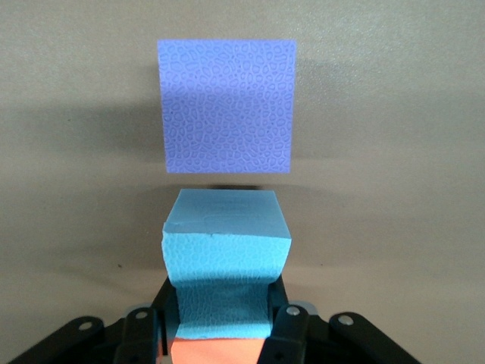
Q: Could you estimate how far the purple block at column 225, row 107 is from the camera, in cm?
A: 13.1cm
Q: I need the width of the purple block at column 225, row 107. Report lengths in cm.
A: 5.9cm
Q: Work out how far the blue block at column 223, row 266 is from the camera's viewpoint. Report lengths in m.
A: 0.144m
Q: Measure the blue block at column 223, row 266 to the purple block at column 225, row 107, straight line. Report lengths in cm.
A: 7.6cm
